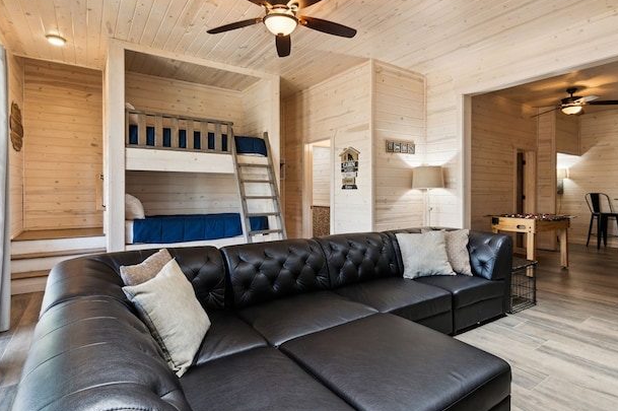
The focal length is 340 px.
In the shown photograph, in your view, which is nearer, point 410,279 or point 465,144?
point 410,279

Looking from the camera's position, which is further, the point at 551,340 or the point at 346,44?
the point at 346,44

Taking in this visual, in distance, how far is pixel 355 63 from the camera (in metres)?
4.79

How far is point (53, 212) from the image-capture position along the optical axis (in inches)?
221

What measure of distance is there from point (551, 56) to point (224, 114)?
4.80 metres

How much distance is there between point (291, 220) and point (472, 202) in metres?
3.30

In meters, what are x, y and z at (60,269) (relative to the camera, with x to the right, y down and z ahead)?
(-1.35, 0.35, 1.86)

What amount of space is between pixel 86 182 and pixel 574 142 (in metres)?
10.2

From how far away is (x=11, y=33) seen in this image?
13.0 feet

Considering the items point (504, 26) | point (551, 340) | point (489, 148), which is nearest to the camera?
point (551, 340)

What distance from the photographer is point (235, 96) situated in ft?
19.9

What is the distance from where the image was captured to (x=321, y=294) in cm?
253

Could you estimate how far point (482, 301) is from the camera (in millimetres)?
2971

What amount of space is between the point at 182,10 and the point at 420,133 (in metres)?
3.64

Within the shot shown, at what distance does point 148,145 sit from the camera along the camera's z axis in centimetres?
416

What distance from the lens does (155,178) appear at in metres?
5.50

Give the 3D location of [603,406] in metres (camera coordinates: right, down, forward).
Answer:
(1.69, 1.15, 1.93)

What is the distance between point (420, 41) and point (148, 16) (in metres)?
3.08

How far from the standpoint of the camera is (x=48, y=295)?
155 centimetres

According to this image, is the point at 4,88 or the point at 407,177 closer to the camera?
the point at 4,88

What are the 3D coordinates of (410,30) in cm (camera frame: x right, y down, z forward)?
(116, -199, 380)

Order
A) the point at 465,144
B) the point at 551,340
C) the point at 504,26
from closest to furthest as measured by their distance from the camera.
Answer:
the point at 551,340 < the point at 504,26 < the point at 465,144

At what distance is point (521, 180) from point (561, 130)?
4.75 ft
